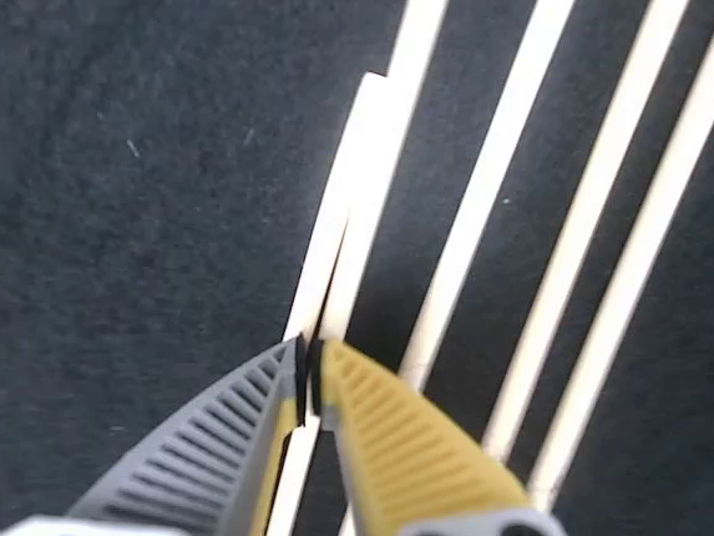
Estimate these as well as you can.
Prompt: How much farther than the point at x=298, y=349 is the point at x=702, y=468 from the camera?
Response: about 27 mm

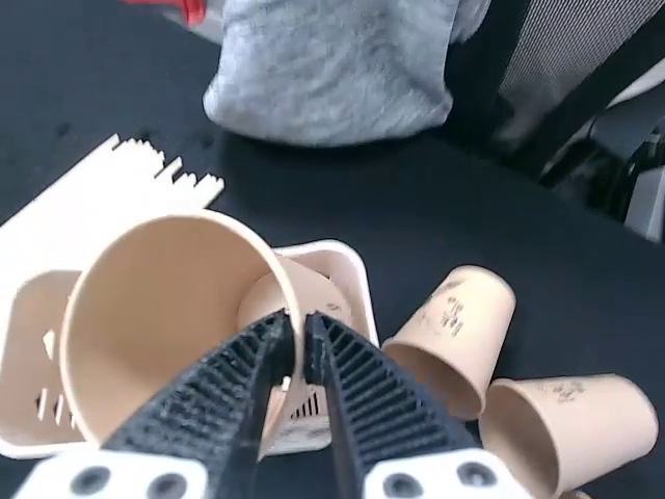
Prompt: How much farther than the cup @ x=157, y=313 is the basket @ x=338, y=261 from the camera?
Response: about 83 mm

